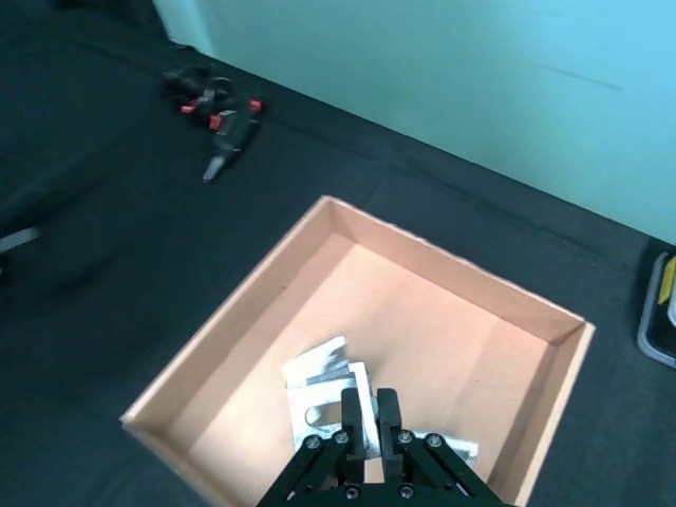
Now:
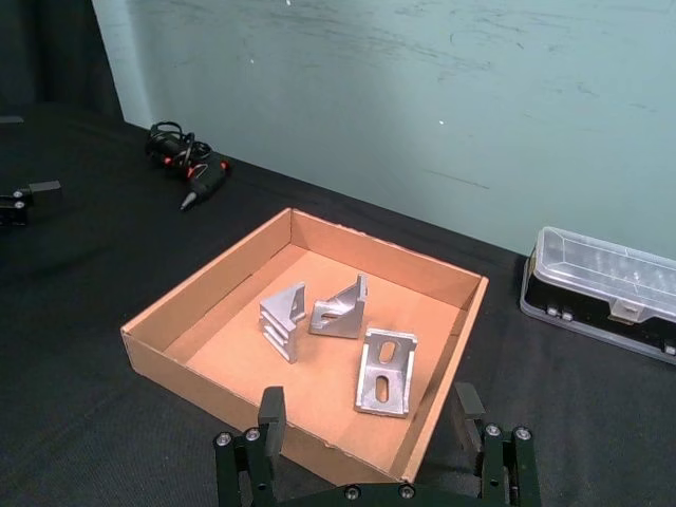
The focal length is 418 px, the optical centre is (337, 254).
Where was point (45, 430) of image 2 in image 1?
out of view
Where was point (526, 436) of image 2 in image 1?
on the gripper
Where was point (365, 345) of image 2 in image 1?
hidden
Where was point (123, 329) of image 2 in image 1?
[122, 419]
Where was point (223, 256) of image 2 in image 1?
[241, 289]
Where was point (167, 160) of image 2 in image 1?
[185, 108]
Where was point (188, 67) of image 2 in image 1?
out of view
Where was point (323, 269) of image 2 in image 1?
[372, 276]
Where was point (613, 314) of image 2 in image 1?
out of view
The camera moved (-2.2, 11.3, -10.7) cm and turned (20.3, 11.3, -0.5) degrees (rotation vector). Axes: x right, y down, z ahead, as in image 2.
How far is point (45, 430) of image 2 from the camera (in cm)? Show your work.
Same point in image 1: out of view, so can't triangulate
Depth by eye ≈ 24.7 cm
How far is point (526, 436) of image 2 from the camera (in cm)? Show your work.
Same point in image 1: it moves with the camera, so can't triangulate
Depth by eye ≈ 13.1 cm
